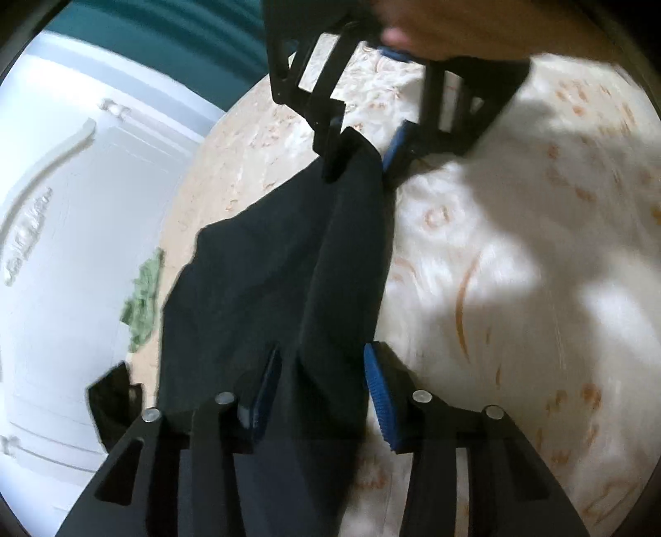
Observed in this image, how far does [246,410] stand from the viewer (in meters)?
0.073

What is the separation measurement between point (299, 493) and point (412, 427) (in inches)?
3.70

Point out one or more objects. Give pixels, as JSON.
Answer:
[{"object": "small green patterned cloth", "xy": [144, 298]}, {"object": "dark navy fabric garment", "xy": [268, 290]}, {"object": "white panelled wardrobe door", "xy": [83, 205]}]

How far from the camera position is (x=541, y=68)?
0.135m

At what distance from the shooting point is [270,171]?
0.333 meters

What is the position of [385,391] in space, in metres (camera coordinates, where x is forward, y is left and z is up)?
(0.082, -0.015, -0.031)

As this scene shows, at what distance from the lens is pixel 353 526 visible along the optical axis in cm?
12.3

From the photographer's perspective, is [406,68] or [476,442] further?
[406,68]

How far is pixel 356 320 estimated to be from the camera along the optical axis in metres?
0.146

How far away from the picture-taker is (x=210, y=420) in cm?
6.5

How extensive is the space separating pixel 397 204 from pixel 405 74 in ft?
0.484

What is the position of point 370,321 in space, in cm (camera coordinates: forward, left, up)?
(14.8, -1.9, -1.9)

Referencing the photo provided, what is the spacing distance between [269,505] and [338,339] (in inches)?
4.03

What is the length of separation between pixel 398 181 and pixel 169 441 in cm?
18.6

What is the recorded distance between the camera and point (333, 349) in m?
0.140

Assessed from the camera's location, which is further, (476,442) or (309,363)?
(309,363)

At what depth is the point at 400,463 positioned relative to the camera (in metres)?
0.125

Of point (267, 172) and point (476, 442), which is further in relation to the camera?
point (267, 172)
